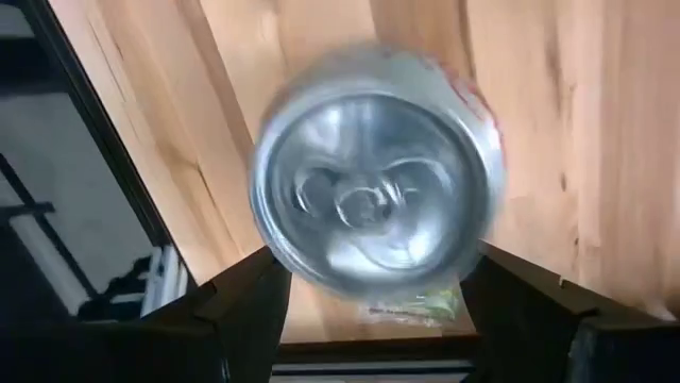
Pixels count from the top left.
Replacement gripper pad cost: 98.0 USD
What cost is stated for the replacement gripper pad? The stated cost of the replacement gripper pad is 98.0 USD.
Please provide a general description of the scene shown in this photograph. A metal beverage can is viewed from above, held near the dark jaws of a gripper over a wooden surface with visible grain. A small piece of clear and green plastic packaging lies on the wood beyond it. Dark edges and a grey area are visible at the left.
Depth reading at the point at column 658, row 303? 20.3 centimeters
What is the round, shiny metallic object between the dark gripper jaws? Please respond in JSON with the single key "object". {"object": "beverage can"}
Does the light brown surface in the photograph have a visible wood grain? Yes, the light brown surface has a visible wood grain.
